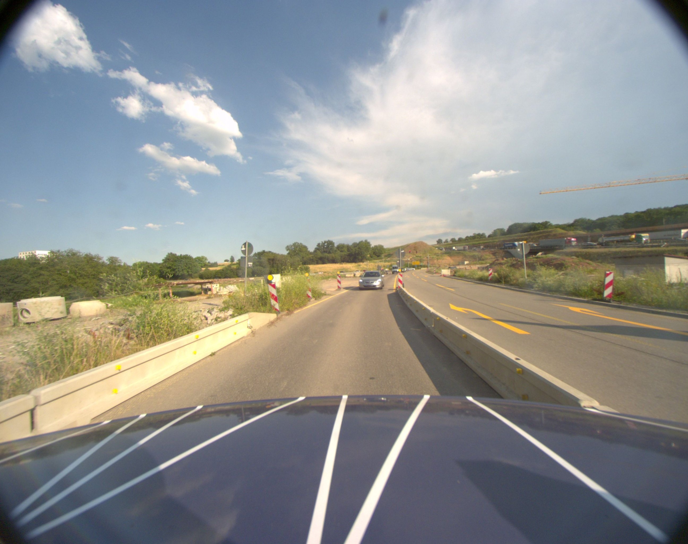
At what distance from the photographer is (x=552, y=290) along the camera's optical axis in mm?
12933

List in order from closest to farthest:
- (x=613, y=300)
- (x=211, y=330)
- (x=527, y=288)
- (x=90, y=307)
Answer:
(x=211, y=330), (x=613, y=300), (x=90, y=307), (x=527, y=288)

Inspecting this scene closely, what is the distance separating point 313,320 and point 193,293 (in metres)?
15.4

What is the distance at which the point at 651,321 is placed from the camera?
6.96 m

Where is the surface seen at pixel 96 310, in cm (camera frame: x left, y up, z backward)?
(1247, -180, -1211)

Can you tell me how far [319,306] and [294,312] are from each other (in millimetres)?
1865

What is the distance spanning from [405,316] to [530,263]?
76715 mm

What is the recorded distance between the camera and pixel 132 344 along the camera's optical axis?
415 centimetres

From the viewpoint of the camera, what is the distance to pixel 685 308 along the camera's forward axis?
780 centimetres

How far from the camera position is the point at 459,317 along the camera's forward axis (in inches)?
319

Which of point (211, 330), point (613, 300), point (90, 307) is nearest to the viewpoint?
point (211, 330)

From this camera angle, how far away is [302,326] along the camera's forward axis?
7.52 metres

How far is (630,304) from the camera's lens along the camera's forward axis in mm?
9213

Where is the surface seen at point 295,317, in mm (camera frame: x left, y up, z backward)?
(1812, -1570, -8812)

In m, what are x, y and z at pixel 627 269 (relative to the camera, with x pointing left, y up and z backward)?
(-40.50, 0.79, -34.63)

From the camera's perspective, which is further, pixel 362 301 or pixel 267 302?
pixel 362 301

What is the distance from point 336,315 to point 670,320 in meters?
9.99

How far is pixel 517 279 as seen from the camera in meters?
18.3

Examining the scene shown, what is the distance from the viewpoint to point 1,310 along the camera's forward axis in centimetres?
917

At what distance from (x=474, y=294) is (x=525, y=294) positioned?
265 cm

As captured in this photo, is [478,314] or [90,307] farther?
[90,307]

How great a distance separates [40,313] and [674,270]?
192ft

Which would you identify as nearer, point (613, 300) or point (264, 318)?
point (264, 318)
